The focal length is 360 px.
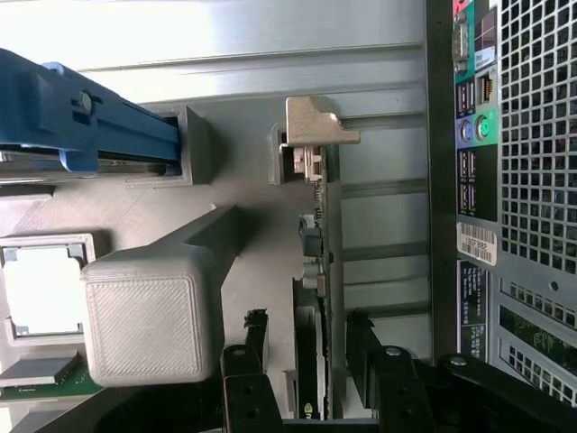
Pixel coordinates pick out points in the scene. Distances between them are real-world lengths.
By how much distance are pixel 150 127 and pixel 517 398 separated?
0.137 meters

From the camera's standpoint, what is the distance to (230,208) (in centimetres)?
20.2

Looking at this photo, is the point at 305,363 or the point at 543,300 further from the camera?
the point at 543,300

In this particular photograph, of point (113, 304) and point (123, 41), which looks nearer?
point (113, 304)

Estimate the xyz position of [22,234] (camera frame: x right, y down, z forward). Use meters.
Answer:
(-0.157, 0.008, 0.209)

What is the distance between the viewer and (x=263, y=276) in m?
0.217

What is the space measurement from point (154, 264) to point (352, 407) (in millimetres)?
213

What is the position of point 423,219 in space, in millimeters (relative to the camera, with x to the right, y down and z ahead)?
(84, -1, 220)

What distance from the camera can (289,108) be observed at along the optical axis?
0.294 feet

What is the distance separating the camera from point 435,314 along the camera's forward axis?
0.706 feet

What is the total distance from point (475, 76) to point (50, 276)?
9.90 inches

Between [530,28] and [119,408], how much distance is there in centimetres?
18.6

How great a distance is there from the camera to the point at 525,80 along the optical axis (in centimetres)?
14.2

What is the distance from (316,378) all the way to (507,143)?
0.431ft

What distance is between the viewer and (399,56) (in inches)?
8.16

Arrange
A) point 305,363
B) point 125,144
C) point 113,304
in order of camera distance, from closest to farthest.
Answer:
point 113,304 → point 125,144 → point 305,363

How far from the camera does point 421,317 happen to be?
0.230 metres

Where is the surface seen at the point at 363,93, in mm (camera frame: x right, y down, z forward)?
(45, -76, 210)

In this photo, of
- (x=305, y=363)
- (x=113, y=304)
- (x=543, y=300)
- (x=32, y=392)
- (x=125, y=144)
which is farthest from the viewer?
(x=32, y=392)

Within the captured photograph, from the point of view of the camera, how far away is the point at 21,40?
0.204 metres

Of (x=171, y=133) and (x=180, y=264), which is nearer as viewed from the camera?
(x=180, y=264)

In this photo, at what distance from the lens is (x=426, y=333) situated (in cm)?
23.2

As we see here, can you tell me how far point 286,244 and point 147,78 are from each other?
0.128 m
